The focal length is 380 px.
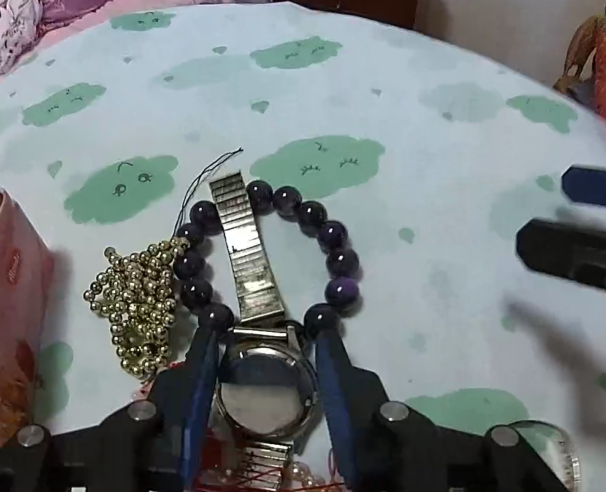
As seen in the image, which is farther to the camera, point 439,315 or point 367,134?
point 367,134

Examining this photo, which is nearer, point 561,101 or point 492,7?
point 561,101

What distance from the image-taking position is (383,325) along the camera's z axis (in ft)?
0.478

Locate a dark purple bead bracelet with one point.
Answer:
(338, 243)

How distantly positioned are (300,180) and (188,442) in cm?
14.2

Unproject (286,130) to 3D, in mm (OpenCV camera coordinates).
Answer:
(-9, -66, 210)

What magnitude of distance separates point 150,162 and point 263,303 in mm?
111

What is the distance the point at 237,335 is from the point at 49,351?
8.6 centimetres

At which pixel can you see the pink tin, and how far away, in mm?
[7,341], 107 mm

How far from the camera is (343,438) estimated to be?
0.080m

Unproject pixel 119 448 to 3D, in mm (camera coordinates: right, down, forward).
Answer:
(-35, 41, 61)

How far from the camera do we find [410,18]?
41.20 inches

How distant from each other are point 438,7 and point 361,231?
159.6 cm

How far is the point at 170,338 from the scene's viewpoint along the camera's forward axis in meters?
0.135

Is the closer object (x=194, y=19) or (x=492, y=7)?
(x=194, y=19)

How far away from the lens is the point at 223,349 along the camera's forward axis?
5.01 inches

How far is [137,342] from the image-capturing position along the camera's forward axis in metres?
0.129

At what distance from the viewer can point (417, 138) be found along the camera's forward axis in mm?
208

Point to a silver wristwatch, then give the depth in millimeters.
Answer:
[265, 387], 116 millimeters

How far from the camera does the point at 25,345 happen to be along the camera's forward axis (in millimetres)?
120
